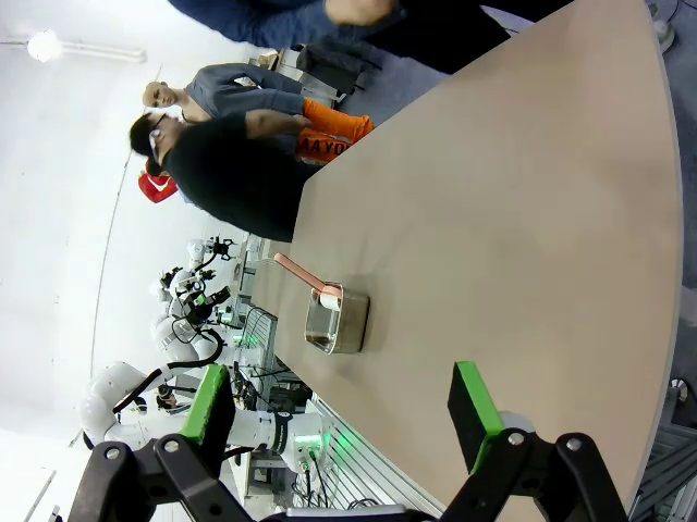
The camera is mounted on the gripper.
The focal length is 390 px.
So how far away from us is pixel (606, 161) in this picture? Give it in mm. Looks like 297 millimetres.
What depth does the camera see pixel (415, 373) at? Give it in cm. It's roughly 52.0 centimetres from the lens.
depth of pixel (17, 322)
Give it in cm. That's 359.8 centimetres.
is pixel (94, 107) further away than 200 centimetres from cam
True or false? True
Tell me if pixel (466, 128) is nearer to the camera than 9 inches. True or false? False
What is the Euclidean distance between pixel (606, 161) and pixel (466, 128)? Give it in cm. I get 25.2 centimetres.
